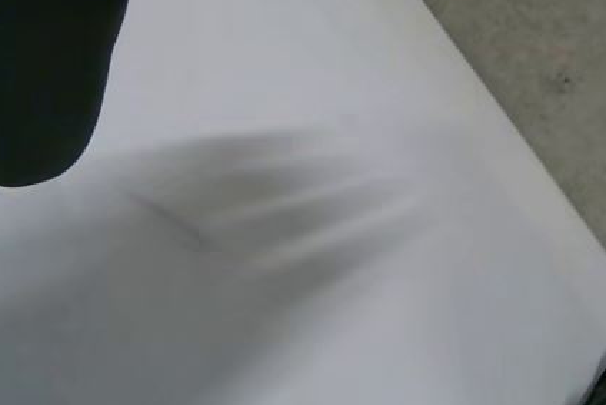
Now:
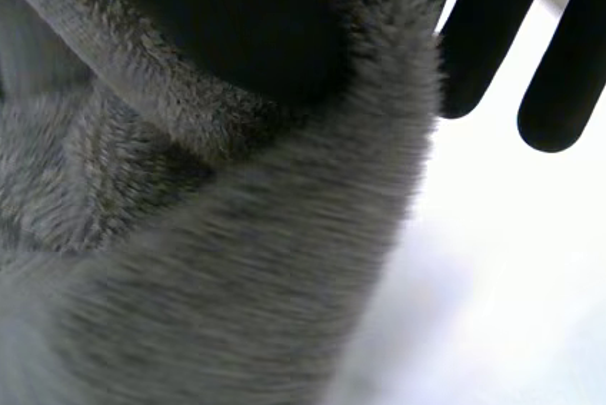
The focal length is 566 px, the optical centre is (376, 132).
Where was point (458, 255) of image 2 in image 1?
[314, 156]
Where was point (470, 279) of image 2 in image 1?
[324, 181]
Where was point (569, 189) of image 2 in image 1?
[425, 143]
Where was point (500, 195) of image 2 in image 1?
[362, 124]
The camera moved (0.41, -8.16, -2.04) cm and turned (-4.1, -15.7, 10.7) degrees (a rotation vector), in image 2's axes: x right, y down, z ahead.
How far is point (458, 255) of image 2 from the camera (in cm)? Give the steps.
Match in image 1: (314, 156)
Lens distortion: small
Corrected for the turn = (314, 156) rotated by (4.1, 15.7, -10.7) degrees = (471, 112)
Parallax in y = 112 - 255 = -143 px
Pixels from centre = 112 - 132 = -20 px
Depth = (focal length * move down - pixels from centre * move ahead) / parallax = (566 * (-8.16) - (-20) * (-2.04)) / (-143) = (-4618.56 - 40.8) / (-143) = -4659.36 / (-143) = 32.6 cm
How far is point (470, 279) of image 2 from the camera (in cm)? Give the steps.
Match in image 1: (324, 181)
Lens distortion: small
Corrected for the turn = (324, 181) rotated by (4.1, 15.7, -10.7) degrees = (486, 135)
Parallax in y = 135 - 279 = -144 px
Pixels from centre = 135 - 132 = 3 px
Depth = (focal length * move down - pixels from centre * move ahead) / parallax = (566 * (-8.16) - 3 * (-2.04)) / (-144) = (-4618.56 - (-6.12)) / (-144) = -4612.44 / (-144) = 32.0 cm
